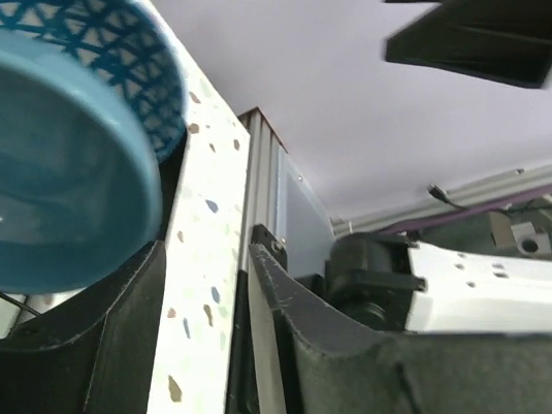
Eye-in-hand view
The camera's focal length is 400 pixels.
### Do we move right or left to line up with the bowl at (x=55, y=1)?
Pretty sure it's left.

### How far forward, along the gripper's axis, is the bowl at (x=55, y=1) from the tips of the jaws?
12 cm in the pointing direction.

